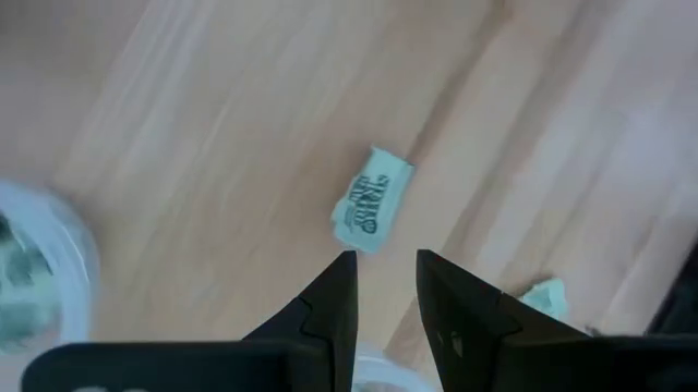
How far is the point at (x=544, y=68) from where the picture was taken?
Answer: 202 mm or so.
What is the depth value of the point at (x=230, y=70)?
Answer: Its depth is about 160 mm.
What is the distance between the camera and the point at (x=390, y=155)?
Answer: It's about 182 mm away.
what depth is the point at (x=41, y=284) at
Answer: About 148 mm.
